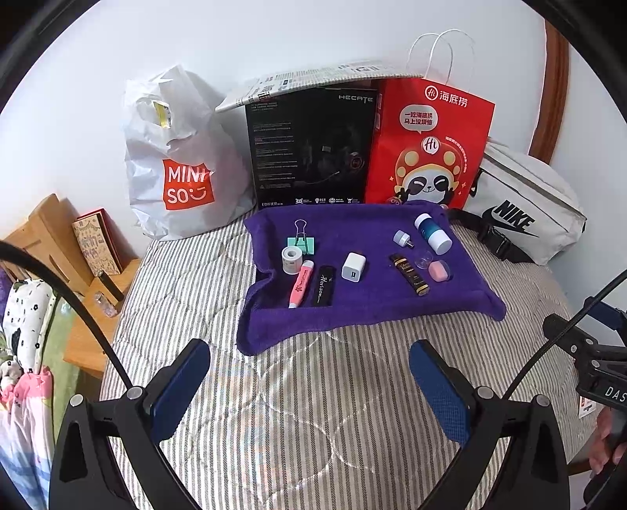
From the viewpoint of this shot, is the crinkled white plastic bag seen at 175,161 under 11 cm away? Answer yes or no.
no
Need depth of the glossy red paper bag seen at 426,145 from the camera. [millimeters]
Roughly 342 mm from the viewpoint.
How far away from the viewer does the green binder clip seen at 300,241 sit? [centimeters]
36.6 cm.
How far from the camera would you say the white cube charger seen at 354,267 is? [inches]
Estimated at 12.6 in.
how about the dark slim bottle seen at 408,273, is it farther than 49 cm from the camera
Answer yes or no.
no
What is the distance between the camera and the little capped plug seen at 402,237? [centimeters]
It's roughly 37.0 cm from the lens.
